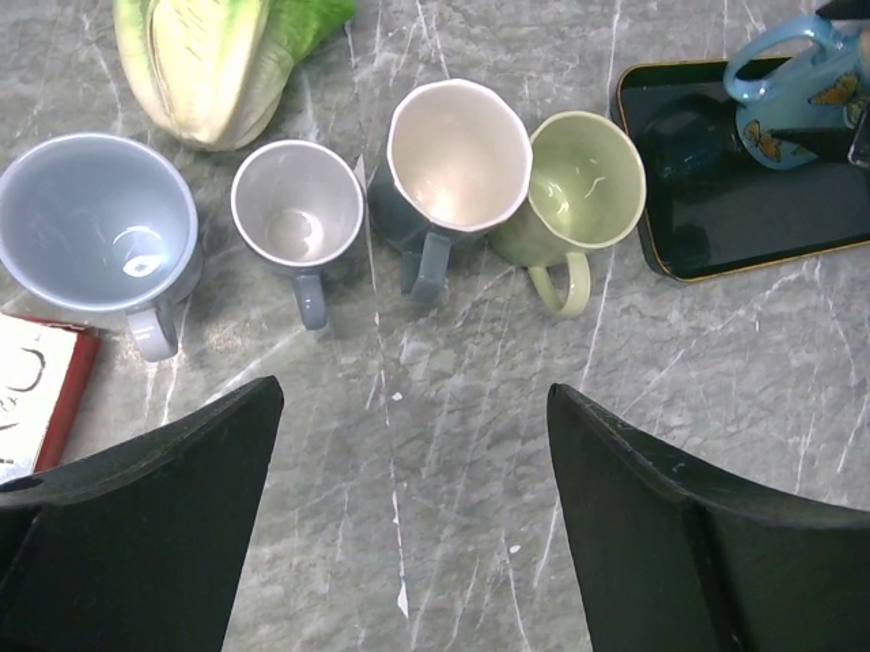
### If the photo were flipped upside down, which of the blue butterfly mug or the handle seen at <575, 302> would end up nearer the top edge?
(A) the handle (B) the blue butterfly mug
A

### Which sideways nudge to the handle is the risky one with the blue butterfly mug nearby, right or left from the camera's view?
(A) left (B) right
B

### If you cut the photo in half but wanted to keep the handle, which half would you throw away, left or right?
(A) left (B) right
A

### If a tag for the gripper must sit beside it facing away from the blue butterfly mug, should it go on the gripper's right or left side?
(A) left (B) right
A

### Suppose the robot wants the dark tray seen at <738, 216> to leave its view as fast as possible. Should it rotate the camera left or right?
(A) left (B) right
A

